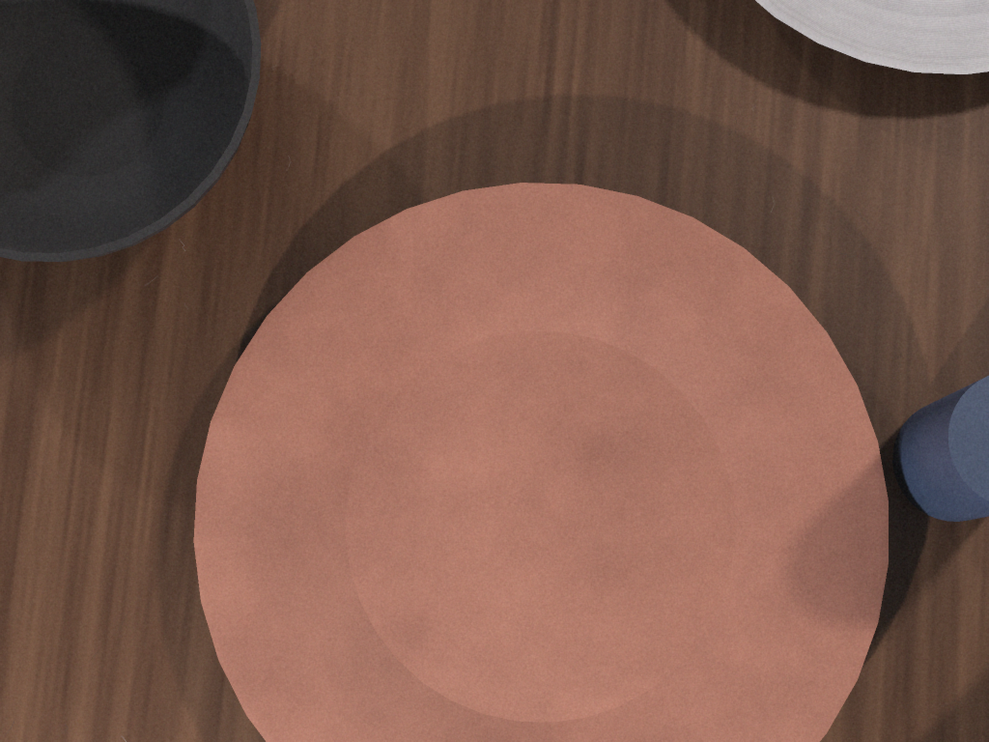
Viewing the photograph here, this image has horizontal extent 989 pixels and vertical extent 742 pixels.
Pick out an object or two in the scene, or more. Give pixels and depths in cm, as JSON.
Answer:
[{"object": "plate", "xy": [541, 488], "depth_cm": 60.9}]

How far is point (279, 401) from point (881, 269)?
0.226 meters

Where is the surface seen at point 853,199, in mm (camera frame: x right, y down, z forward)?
(134, -64, 628)

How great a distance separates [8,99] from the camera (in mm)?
630

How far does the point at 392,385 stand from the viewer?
613 millimetres

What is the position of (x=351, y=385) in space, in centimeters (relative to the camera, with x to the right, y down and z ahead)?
(-5.2, 0.5, 61.0)

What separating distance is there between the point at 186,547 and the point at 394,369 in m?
0.099

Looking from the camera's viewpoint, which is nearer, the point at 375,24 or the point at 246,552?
the point at 246,552

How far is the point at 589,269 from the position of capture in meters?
0.613

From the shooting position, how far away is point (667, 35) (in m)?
0.637

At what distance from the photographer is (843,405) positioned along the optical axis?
59.9cm

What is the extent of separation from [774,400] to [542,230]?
10.3 cm

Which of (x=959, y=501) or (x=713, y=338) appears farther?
(x=713, y=338)

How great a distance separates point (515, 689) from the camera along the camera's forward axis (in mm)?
599

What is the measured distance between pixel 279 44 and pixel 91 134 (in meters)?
0.078

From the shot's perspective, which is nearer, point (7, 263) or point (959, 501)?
point (959, 501)

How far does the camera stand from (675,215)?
60.8cm

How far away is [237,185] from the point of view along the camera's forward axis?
629mm
